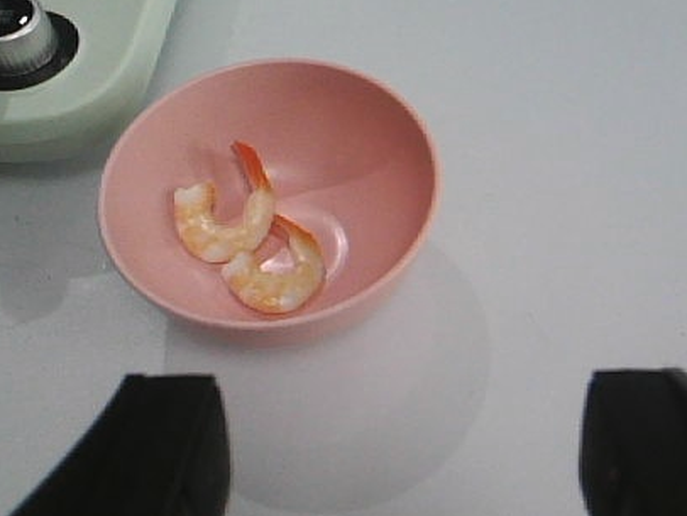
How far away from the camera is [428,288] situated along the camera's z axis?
1.204 feet

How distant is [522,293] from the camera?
0.362 metres

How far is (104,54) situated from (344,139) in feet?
0.375

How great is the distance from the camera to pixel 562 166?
397 mm

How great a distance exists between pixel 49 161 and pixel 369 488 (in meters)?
0.230

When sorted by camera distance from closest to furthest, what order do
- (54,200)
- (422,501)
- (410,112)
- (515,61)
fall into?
(422,501) < (410,112) < (54,200) < (515,61)

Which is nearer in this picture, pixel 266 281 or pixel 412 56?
pixel 266 281

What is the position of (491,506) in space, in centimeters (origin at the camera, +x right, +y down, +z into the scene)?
(5.6, 9.3, 31.4)

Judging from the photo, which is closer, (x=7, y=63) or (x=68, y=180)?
(x=7, y=63)

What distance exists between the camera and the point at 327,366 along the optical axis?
352 millimetres

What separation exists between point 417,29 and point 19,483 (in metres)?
0.298

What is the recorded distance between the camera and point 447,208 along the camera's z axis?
38.9cm

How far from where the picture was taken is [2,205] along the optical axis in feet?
1.348

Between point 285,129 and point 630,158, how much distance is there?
169 mm

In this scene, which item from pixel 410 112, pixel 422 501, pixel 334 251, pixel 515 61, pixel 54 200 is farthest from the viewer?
pixel 515 61

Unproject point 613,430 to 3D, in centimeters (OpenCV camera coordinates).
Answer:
(3.1, 2.0, 9.6)

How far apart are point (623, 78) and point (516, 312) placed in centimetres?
15.5

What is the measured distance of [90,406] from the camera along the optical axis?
0.351 m

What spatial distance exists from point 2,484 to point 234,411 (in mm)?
90

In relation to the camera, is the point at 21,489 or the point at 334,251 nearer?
the point at 21,489

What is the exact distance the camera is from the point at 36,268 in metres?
0.390

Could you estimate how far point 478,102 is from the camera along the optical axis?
16.76 inches

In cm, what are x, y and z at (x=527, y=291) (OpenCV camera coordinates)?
(8.1, 1.5, 36.2)
